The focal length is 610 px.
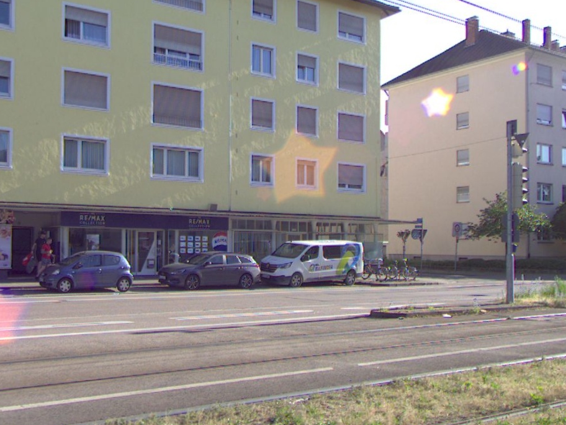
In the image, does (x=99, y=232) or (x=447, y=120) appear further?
(x=447, y=120)

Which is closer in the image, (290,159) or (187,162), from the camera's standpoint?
(187,162)

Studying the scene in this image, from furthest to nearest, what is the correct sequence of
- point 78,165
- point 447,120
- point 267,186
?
1. point 447,120
2. point 267,186
3. point 78,165

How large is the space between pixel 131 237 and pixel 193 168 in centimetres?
571

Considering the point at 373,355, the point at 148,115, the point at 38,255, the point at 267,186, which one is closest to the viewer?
the point at 373,355

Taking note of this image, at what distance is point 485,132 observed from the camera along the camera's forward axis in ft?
164

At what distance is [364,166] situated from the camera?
37424mm

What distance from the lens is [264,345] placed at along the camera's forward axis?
8901 millimetres

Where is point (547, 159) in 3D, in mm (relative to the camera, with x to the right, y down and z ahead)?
(19460, -3767, 50187)

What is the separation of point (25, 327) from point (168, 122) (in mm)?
19447

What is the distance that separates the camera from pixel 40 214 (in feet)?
89.9

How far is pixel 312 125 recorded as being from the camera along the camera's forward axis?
3502cm

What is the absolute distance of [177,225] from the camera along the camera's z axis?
29.0 meters

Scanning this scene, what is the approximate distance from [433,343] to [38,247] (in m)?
18.6

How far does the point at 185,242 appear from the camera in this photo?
33.7 metres

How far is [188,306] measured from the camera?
1551 cm

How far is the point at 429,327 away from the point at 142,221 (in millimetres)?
18839

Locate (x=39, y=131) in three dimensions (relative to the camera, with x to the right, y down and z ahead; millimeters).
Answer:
(-10350, -3362, 24853)

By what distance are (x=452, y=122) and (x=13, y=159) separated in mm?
37590

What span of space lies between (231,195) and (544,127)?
29.2m

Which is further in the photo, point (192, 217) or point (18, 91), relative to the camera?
point (192, 217)

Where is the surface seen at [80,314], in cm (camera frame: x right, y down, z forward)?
(-455, 223, 1325)

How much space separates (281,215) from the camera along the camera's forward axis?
33.6 meters
